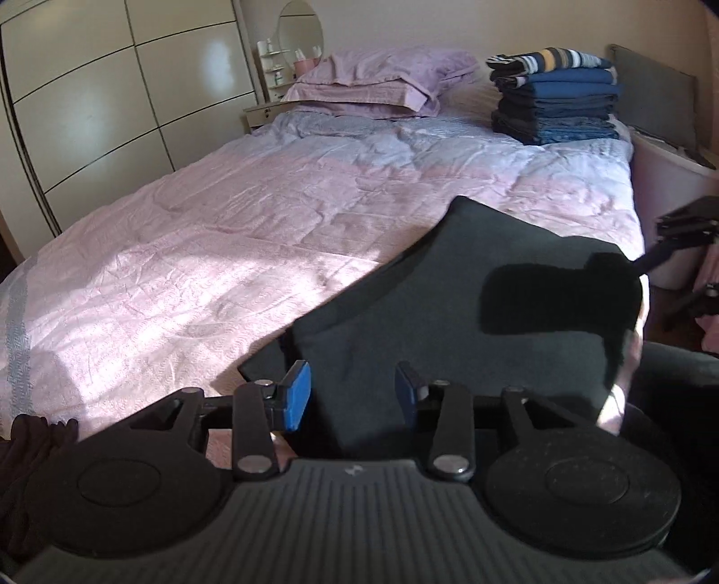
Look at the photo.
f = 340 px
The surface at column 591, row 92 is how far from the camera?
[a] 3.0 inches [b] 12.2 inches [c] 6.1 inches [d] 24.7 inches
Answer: [d]
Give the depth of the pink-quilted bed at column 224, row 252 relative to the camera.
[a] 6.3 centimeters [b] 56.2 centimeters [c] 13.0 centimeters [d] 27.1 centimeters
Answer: [b]
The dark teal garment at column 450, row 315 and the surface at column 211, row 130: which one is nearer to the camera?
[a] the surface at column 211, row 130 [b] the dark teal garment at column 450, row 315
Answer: [b]
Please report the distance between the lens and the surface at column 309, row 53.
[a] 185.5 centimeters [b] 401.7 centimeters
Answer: [a]
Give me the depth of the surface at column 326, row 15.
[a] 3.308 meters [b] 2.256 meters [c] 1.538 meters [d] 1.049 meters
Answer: [c]
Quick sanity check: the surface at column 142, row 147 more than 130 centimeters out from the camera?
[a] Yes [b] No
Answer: [a]
